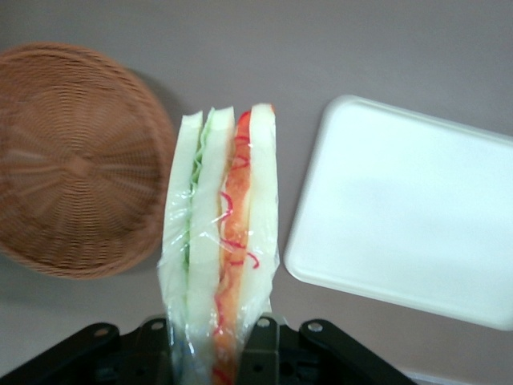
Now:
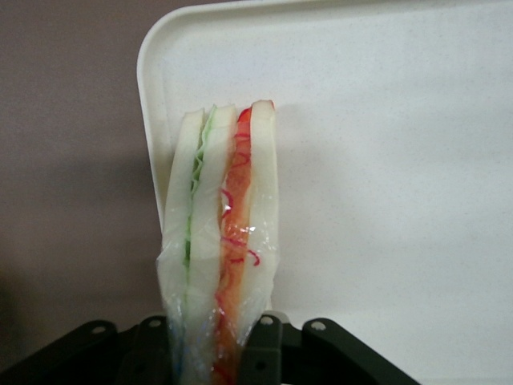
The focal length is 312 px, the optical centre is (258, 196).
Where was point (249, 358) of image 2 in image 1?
on the gripper
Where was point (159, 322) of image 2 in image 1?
on the gripper
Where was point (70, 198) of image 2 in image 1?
hidden
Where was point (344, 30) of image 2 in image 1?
[410, 123]
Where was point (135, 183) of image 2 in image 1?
[298, 154]
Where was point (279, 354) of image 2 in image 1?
on the gripper
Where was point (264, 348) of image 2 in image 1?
on the gripper
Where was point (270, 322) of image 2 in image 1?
on the gripper
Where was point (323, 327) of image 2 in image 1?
on the gripper
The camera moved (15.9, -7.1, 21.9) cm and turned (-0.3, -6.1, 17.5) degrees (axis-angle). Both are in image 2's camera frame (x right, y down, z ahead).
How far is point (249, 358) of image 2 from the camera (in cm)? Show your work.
Match in image 1: it moves with the camera, so can't triangulate
Depth ~ 8.9 cm
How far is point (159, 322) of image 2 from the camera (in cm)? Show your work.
Match in image 1: it moves with the camera, so can't triangulate
Depth ~ 11.9 cm
